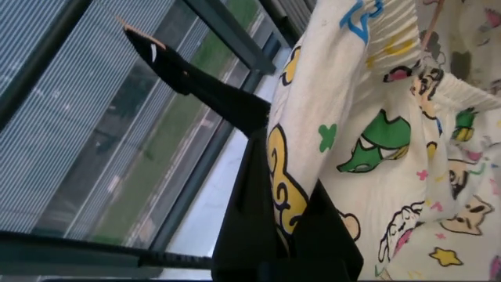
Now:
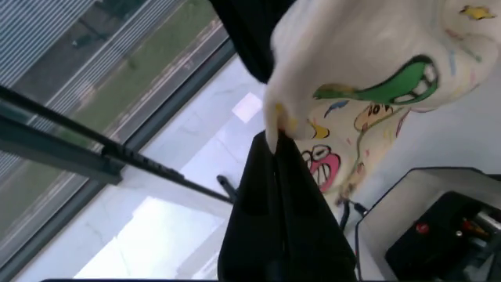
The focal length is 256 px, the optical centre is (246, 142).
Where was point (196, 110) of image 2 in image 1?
[216, 173]
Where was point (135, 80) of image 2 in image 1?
[154, 162]
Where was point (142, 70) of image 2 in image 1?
[159, 151]
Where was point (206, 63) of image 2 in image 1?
[214, 127]
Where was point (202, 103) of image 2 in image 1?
[219, 165]
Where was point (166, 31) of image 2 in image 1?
[172, 112]
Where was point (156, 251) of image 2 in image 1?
out of view
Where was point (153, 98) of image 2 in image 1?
[174, 172]
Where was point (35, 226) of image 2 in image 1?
out of view
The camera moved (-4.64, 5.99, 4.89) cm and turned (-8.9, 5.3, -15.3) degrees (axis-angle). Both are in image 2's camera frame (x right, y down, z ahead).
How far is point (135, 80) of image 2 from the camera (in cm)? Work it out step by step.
In image 1: (154, 162)
Lens distortion: small
Corrected for the turn = (154, 162) rotated by (8.9, -5.3, 15.3) degrees = (129, 93)
Shift in y = 93 - 80 = 13 px
Pixels from centre = 93 - 142 = -49 px
Depth = (focal length · move down - pixels from centre · move ahead) / shift = (256 · 5.99 - (-49) · 4.89) / 13 = (1533.44 - (-239.61)) / 13 = 1773.05 / 13 = 136.4 cm
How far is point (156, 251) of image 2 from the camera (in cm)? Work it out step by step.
In image 1: out of view, so can't triangulate
Depth ≈ 119.6 cm
